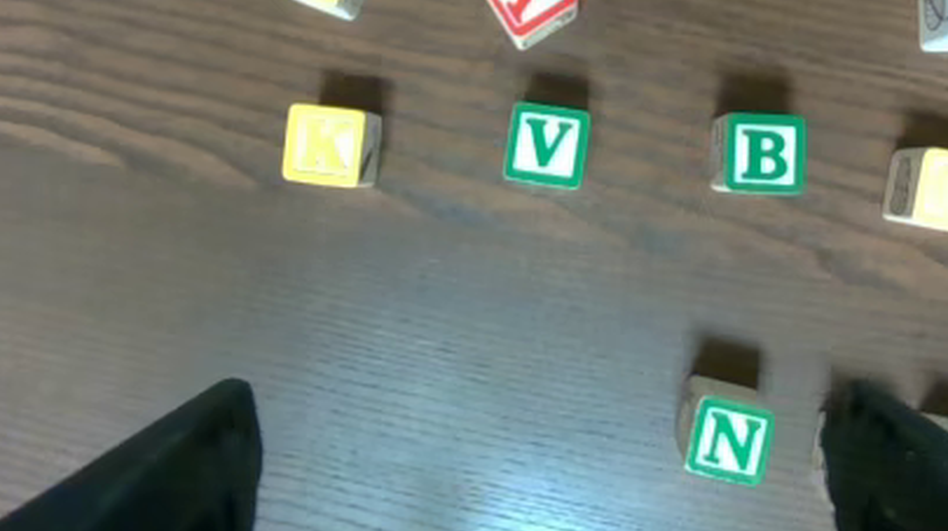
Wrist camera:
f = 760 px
Left or right: which way must the jaws travel to line up with the yellow block at (326,129)? Left
Please report the left/right offset of the yellow cube at (944,181) from the gripper. Answer in centimetres. Right by 15.6 cm
How far does the yellow cube at (944,181) lie from the point of view of this shot in centimetres? Approximately 28.8 cm
